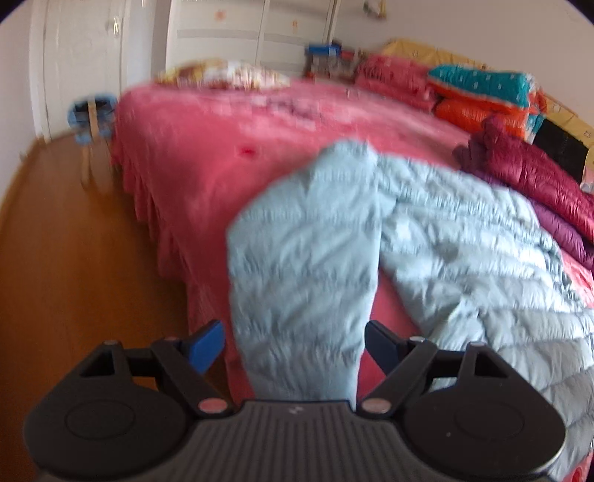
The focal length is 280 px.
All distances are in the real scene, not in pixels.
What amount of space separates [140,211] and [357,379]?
0.718 metres

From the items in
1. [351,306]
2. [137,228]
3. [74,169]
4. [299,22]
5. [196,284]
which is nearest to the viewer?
[351,306]

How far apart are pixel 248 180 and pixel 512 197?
45.9 cm

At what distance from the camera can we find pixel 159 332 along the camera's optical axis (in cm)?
64.2

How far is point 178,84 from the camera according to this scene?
0.709 m

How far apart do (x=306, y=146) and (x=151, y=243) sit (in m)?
0.693

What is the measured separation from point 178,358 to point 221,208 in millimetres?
232

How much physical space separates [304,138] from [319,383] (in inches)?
16.08

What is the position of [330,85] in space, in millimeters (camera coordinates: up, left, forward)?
(1004, -202, 1359)

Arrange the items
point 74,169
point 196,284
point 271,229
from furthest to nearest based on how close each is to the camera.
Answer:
point 74,169 → point 196,284 → point 271,229

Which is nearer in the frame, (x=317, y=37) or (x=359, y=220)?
(x=359, y=220)

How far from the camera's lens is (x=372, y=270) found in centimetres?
20.5

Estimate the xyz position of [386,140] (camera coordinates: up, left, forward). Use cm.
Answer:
(27.7, -21.0, 57.2)

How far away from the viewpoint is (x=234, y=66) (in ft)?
2.241

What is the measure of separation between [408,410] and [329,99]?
1.025m

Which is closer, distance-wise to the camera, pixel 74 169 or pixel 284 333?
pixel 284 333

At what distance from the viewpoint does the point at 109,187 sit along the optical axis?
109.0 cm

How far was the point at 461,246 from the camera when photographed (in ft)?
0.809

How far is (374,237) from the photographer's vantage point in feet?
0.706

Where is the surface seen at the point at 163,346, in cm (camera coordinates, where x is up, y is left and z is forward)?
(-3.0, 4.6, 8.7)

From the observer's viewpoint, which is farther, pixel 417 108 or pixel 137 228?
pixel 417 108

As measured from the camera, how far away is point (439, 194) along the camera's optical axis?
0.301 meters

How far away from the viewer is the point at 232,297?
0.237m
